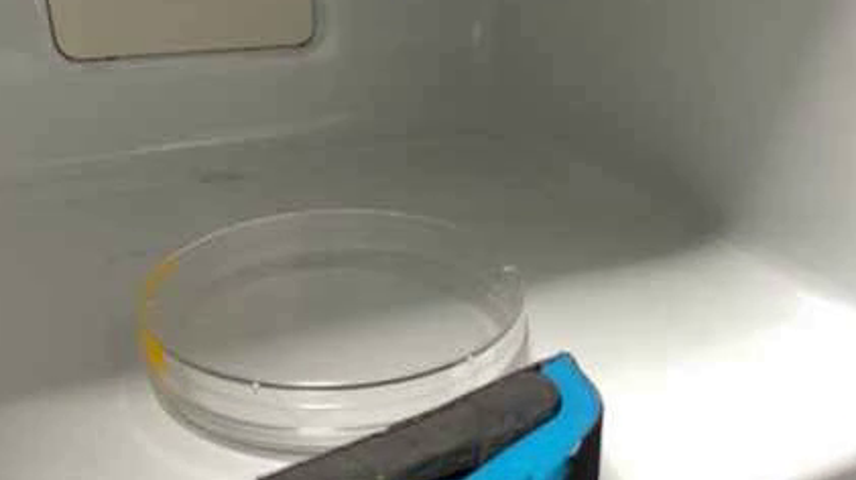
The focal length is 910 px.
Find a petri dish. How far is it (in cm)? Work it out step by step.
Position in the image: (336, 318)
Opposite edges: (151, 380), (498, 264)
Apparent size = sqrt((498 - 151)^2 + (380 - 264)^2) = 366 px
True size ≈ 10.1 cm
Distance = focal length * true size / apparent size = 910 * 10.1 / 366 = 25.1 cm
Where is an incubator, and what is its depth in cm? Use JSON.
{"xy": [757, 51], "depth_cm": 29.0}
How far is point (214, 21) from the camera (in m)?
0.374
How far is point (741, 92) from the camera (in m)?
0.300
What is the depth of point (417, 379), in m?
0.210
